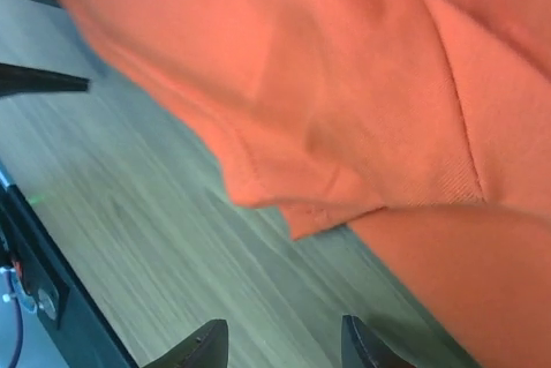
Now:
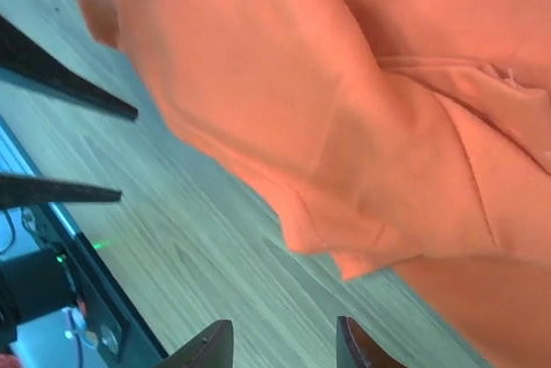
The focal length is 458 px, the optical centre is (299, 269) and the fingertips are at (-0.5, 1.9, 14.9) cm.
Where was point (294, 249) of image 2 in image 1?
[238, 203]
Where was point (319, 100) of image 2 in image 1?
out of view
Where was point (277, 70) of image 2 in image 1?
out of view
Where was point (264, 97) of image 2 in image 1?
out of view
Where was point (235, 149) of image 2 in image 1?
[166, 73]
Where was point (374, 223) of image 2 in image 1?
[327, 164]
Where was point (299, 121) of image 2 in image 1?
[236, 28]
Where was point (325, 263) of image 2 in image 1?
[272, 219]
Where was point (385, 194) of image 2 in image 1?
[341, 123]
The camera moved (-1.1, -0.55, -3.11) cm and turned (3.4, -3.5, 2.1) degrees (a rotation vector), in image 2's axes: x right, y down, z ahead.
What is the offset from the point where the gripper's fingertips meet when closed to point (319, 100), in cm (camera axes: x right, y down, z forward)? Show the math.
In image 1: out of view, so can't triangulate
Depth by eye: about 14.0 cm
Right of the camera = (x - centre x) * depth / focal length = (319 - 299) * 14.0 / 458 = 0.6 cm
Down from the camera = (y - centre y) * depth / focal length = (100 - 269) * 14.0 / 458 = -5.2 cm
From the fingertips = (right, down, depth) - fingertips = (0.6, -5.2, 14.0) - (-0.5, 1.9, 14.9) = (1.1, -7.1, -0.9) cm
Between the fingers? no
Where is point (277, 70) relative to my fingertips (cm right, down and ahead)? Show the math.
In image 1: out of view, so can't triangulate
Depth by eye: about 15.1 cm
Right of the camera = (x - centre x) * depth / focal length = (277 - 299) * 15.1 / 458 = -0.7 cm
Down from the camera = (y - centre y) * depth / focal length = (70 - 269) * 15.1 / 458 = -6.6 cm
From the fingertips = (right, down, depth) - fingertips = (-0.7, -6.6, 15.1) - (-0.5, 1.9, 14.9) = (-0.2, -8.5, 0.2) cm
Between the fingers? no
